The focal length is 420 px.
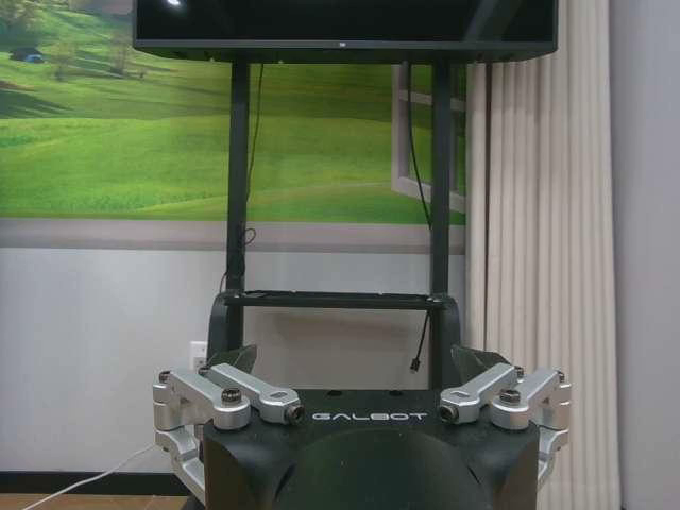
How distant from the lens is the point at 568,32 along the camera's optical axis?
1053mm

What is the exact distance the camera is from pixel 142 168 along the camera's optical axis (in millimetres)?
1171

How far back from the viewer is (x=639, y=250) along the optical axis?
989 millimetres

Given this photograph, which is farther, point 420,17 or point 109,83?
point 109,83

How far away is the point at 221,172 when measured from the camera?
117.1cm

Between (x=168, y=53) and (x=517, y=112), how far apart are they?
86.3 centimetres

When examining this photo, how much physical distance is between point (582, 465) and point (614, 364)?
0.261 meters

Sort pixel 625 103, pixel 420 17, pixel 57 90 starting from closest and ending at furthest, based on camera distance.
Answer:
pixel 420 17 < pixel 625 103 < pixel 57 90

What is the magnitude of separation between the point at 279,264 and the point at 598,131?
89.5 centimetres

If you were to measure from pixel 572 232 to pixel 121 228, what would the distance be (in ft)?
3.942

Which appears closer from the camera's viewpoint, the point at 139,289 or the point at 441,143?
the point at 441,143

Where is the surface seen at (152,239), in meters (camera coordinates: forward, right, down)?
(1.169, -0.514, -0.053)

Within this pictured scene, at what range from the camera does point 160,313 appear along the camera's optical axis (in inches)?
46.03

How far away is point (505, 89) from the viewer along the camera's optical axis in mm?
1048

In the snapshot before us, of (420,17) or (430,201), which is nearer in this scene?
(420,17)

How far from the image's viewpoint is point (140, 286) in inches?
46.01

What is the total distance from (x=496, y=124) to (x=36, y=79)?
1270mm

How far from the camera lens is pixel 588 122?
1.040m

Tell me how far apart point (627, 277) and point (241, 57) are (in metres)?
1.082

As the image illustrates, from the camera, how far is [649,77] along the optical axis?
0.969m

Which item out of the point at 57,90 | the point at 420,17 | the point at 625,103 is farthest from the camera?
the point at 57,90

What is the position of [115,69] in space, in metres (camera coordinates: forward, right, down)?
(1.173, -0.623, -0.537)

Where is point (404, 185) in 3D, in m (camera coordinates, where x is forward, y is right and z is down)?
(1.179, 0.196, -0.207)
